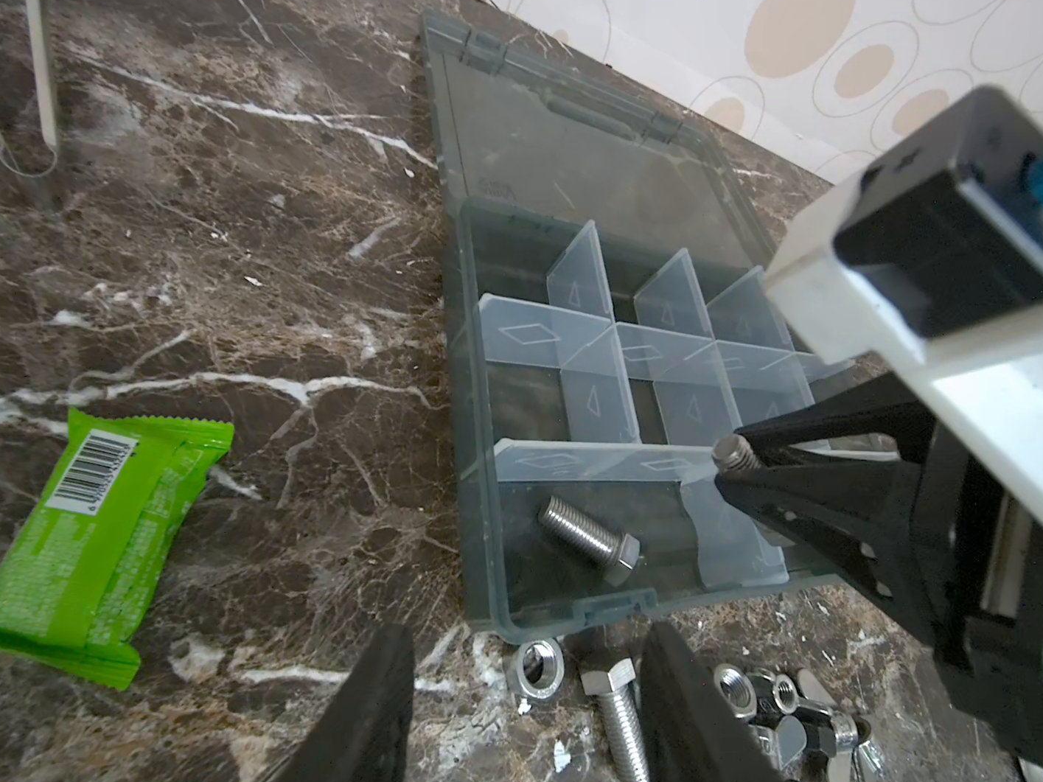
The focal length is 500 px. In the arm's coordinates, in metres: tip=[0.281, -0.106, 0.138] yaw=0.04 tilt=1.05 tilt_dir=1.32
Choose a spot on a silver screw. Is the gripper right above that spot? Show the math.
Silver screw: pixel (734, 457)
Spot straight below the gripper: (369, 669)
Gap right in the picture ≈ 0.120 m
Gap up in the picture ≈ 0.070 m
Picture right, in the arm's axes = (cos(yaw), sin(yaw)) = (cos(0.04), sin(0.04)) = (0.999, 0.040)
Picture up, in the arm's axes = (-sin(yaw), cos(yaw)) = (-0.040, 0.999)
Move = gap right · picture right + gap up · picture up = 0.120 · (0.999, 0.040) + 0.070 · (-0.040, 0.999) = (0.117, 0.075) m
New position = tip + move = (0.281, -0.106) + (0.117, 0.075) = (0.398, -0.031) m
Distance to move = √(0.117² + 0.075²) = 0.139 m
Lined up (within 0.02 m)? 0.139 ≥ 0.02, so no
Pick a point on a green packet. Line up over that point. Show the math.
Green packet: pixel (66, 601)
Spot straight below the gripper: (369, 669)
Gap right in the picture ≈ -0.097 m
Gap up in the picture ≈ 0.017 m
Picture right, in the arm's axes = (cos(yaw), sin(yaw)) = (cos(0.04), sin(0.04)) = (0.999, 0.040)
Picture up, in the arm's axes = (-sin(yaw), cos(yaw)) = (-0.040, 0.999)
Move = gap right · picture right + gap up · picture up = -0.097 · (0.999, 0.040) + 0.017 · (-0.040, 0.999) = (-0.098, 0.013) m
New position = tip + move = (0.281, -0.106) + (-0.098, 0.013) = (0.183, -0.093) m
Distance to move = √((-0.098)² + 0.013²) = 0.099 m
Lined up before moving (within 0.02 m)? 0.099 ≥ 0.02, so no
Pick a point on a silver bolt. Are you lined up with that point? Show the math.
Silver bolt: pixel (612, 549)
Spot straight below the gripper: (369, 669)
Gap right in the picture ≈ 0.106 m
Gap up in the picture ≈ 0.047 m
Picture right, in the arm's axes = (cos(yaw), sin(yaw)) = (cos(0.04), sin(0.04)) = (0.999, 0.040)
Picture up, in the arm's axes = (-sin(yaw), cos(yaw)) = (-0.040, 0.999)
Move = gap right · picture right + gap up · picture up = 0.106 · (0.999, 0.040) + 0.047 · (-0.040, 0.999) = (0.104, 0.051) m
New position = tip + move = (0.281, -0.106) + (0.104, 0.051) = (0.385, -0.055) m
Distance to move = √(0.104² + 0.051²) = 0.116 m
Lined up (within 0.02 m)? 0.116 ≥ 0.02, so no
